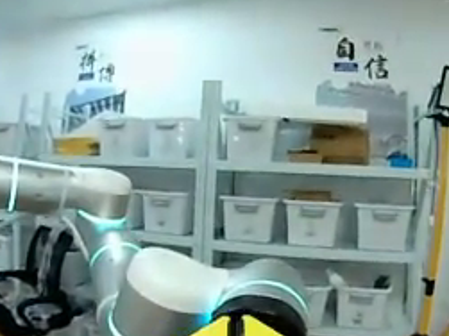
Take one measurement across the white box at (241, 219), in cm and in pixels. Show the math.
Actual size ≈ 24.6 cm
Edges: (224, 219), (272, 219)
Size in the image = 272 − 224 = 48 px
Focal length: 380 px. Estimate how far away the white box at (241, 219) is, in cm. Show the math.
Depth = focal length × actual size ÷ size in the image = 380 × 24.6 ÷ 48 = 194.8 cm
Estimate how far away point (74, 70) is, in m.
2.828
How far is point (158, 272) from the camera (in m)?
0.388
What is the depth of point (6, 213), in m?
2.336
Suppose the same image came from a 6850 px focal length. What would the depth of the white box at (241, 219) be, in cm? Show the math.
Depth = focal length × actual size ÷ size in the image = 6850 × 24.6 ÷ 48 = 3510.6 cm
